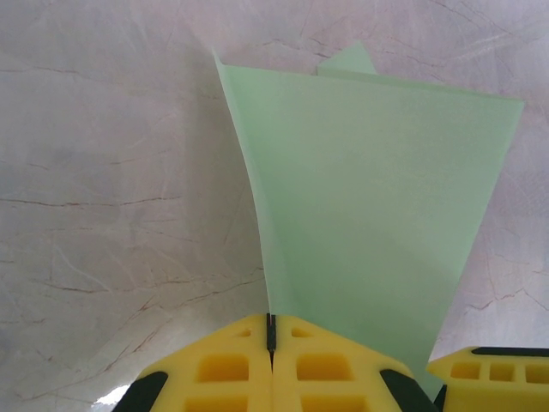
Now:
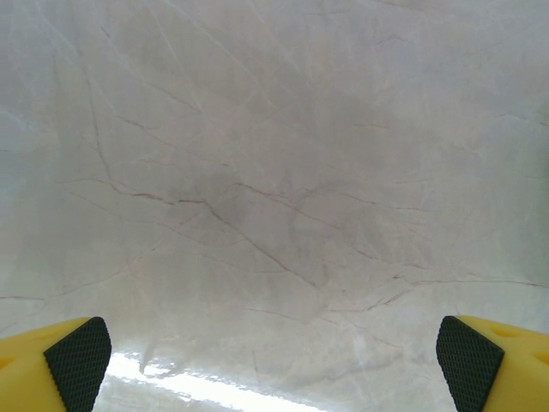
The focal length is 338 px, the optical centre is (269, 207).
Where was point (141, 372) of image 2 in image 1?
out of view
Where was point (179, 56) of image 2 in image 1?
out of view
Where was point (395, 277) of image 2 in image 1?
[142, 308]
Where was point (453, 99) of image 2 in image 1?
[187, 21]
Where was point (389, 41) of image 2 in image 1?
out of view
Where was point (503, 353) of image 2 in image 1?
on the gripper
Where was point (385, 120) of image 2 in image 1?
[66, 60]
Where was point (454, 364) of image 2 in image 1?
on the gripper
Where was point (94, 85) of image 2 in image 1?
out of view
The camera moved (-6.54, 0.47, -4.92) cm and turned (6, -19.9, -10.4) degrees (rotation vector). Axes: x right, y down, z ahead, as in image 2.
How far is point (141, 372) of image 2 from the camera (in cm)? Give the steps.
In image 1: out of view, so can't triangulate
Depth by eye ≈ 13.4 cm
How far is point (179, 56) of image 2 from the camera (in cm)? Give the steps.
In image 1: out of view, so can't triangulate
Depth by eye ≈ 13.5 cm
